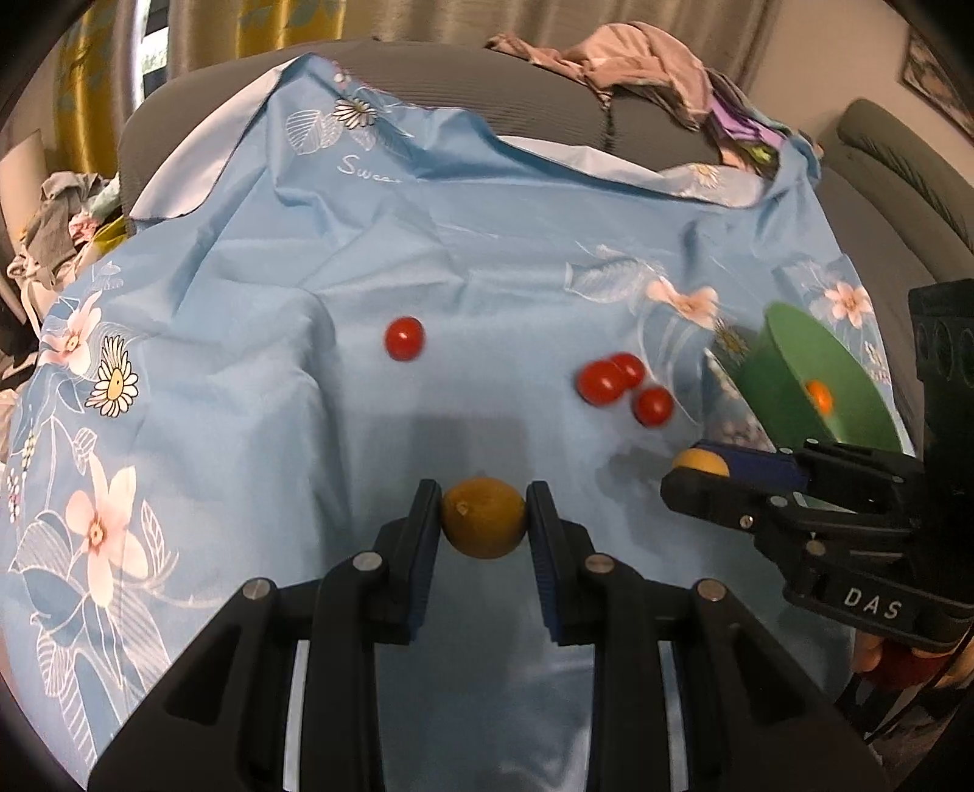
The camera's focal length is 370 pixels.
### What's the grasp width for the cherry tomato @ <403, 336> (meters)?
0.025 metres.

### How long would a straight line from the blue floral sheet @ <218, 421> to the yellow fruit @ <481, 515> be (meters)?
0.169 metres.

